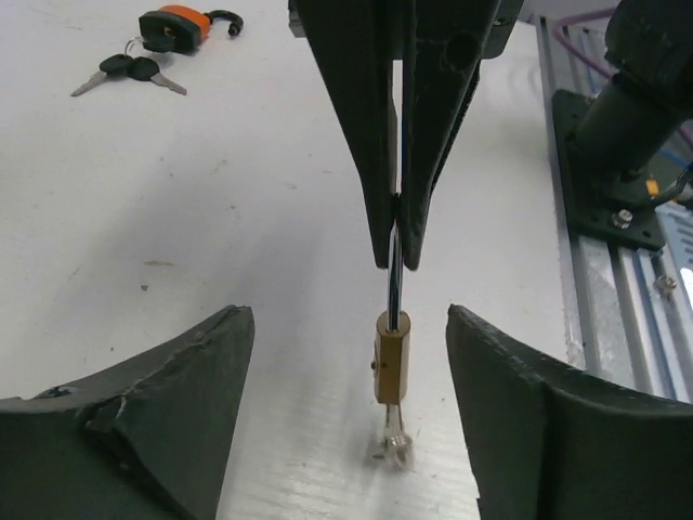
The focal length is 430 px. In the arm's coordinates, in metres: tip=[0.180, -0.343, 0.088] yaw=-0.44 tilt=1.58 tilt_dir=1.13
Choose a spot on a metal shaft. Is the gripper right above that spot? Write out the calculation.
Metal shaft: at (395, 268)
Going straight down, the gripper lands at: (324, 394)
Gap right in the picture ≈ 0.016 m
Gap up in the picture ≈ 0.015 m
Picture right, in the arm's axes = (cos(yaw), sin(yaw)) = (cos(-0.44), sin(-0.44)) = (0.905, -0.426)
Picture up, in the arm's axes = (-sin(yaw), cos(yaw)) = (0.426, 0.905)
Move = gap right * picture right + gap up * picture up = 0.016 * (0.905, -0.426) + 0.015 * (0.426, 0.905) = (0.021, 0.007) m
Target = tip + move = (0.180, -0.343) + (0.021, 0.007) = (0.201, -0.336) m
Distance to move = sqrt(0.021^2 + 0.007^2) = 0.022 m
Lined up (within 0.02 m)? 0.022 >= 0.02, so no
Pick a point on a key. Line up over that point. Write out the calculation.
Key: at (116, 65)
Going straight down, the gripper lands at: (324, 394)
Gap right in the picture ≈ -0.170 m
Gap up in the picture ≈ 0.233 m
Picture right, in the arm's axes = (cos(yaw), sin(yaw)) = (cos(-0.44), sin(-0.44)) = (0.905, -0.426)
Picture up, in the arm's axes = (-sin(yaw), cos(yaw)) = (0.426, 0.905)
Move = gap right * picture right + gap up * picture up = -0.170 * (0.905, -0.426) + 0.233 * (0.426, 0.905) = (-0.055, 0.283) m
Target = tip + move = (0.180, -0.343) + (-0.055, 0.283) = (0.125, -0.060) m
Distance to move = sqrt((-0.055)^2 + 0.283^2) = 0.288 m
Lined up to begin with (within 0.02 m)? 0.288 >= 0.02, so no
